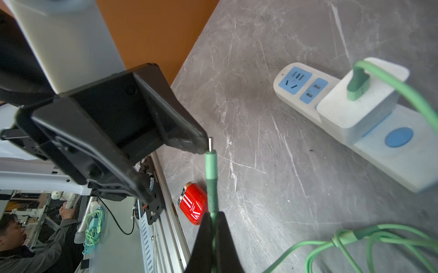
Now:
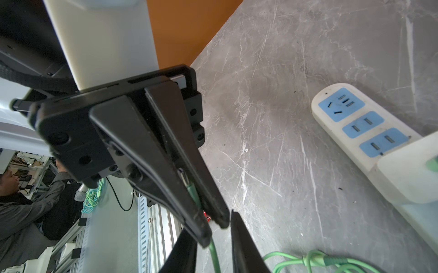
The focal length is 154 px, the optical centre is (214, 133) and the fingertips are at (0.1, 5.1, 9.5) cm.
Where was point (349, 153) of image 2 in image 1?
[309, 117]
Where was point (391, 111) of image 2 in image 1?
[332, 75]
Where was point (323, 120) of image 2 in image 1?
[285, 96]
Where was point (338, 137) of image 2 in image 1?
[298, 106]
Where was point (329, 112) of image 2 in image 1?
[288, 88]
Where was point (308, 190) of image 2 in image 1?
[287, 160]
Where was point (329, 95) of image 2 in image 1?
[285, 75]
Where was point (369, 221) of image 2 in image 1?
[338, 170]
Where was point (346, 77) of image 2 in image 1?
[298, 59]
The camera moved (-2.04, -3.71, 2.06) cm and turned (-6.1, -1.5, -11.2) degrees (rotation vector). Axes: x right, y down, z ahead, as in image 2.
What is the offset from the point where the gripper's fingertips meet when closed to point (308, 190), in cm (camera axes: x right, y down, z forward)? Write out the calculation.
Match in image 1: (287, 160)
Lens distortion: small
With the camera's turn undone = (287, 160) rotated by (6.1, 1.5, 11.2) degrees = (286, 158)
Parallax in y = 158 - 190 = -32 px
Pixels from centre = 158 - 133 = 25 px
Depth = (focal length * move down - pixels from centre * move ahead) / parallax = (154 * (-3.71) - 25 * 2.06) / (-32) = (-571.34 - 51.5) / (-32) = -622.84 / (-32) = 19.5 cm
Right of the camera ~ 12.1 cm
Down from the camera ~ 6.7 cm
From the fingertips = (right, down, depth) - fingertips = (12.1, 6.7, 19.5) - (0.1, 5.1, 9.5) = (12.0, 1.6, 10.0) cm
If I closed now, would that point be between the fingertips? no
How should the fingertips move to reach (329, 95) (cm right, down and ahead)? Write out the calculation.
Match in image 1: (285, 75)
Lens distortion: small
With the camera's turn undone = (285, 75) rotated by (6.1, 1.5, 11.2) degrees = (305, 71)
Parallax in x = 305 - 329 = -24 px
Pixels from centre = 305 - 214 = 91 px
Depth = (focal length * move right - pixels from centre * move ahead) / parallax = (154 * (-2.04) - 91 * 2.06) / (-24) = (-314.16 - 187.46) / (-24) = -501.62 / (-24) = 20.9 cm
Right of the camera ~ 15.7 cm
Down from the camera ~ -4.9 cm
From the fingertips = (right, down, depth) - fingertips = (15.7, -4.9, 20.9) - (0.1, 5.1, 9.5) = (15.6, -10.0, 11.4) cm
If I closed now, would that point be between the fingertips? no
